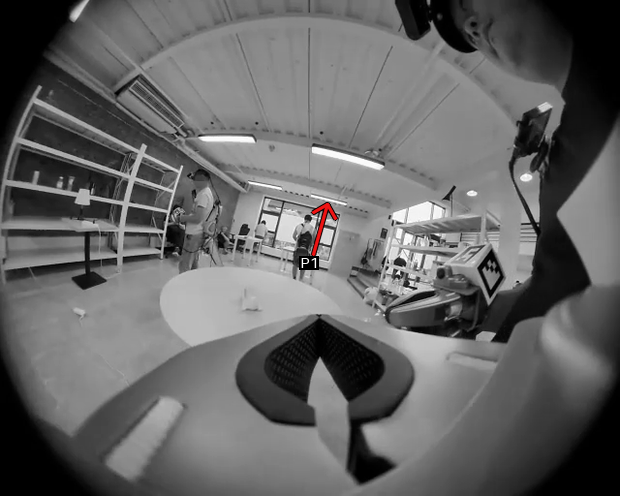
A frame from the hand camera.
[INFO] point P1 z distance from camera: 5.3 m
